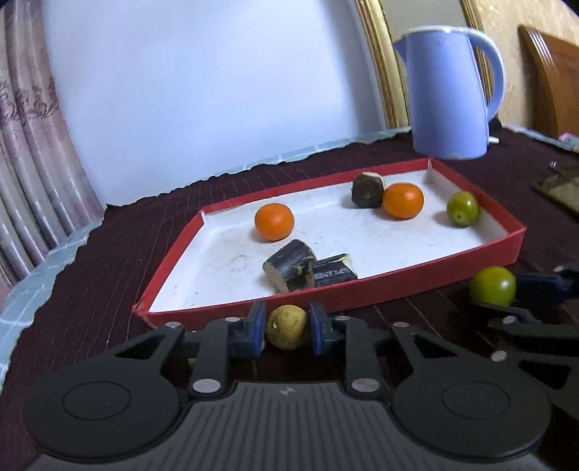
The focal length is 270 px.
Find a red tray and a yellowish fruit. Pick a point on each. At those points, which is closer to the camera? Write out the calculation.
Red tray: at (398, 286), depth ≈ 17.2 cm
Yellowish fruit: at (286, 326), depth ≈ 13.6 cm
Compare the depths: 13.6 < 17.2
Closer: yellowish fruit
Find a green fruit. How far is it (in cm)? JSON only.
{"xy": [463, 209], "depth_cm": 21.5}
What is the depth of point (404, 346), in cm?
7.7
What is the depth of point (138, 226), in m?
0.484
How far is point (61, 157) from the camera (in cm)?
84.0
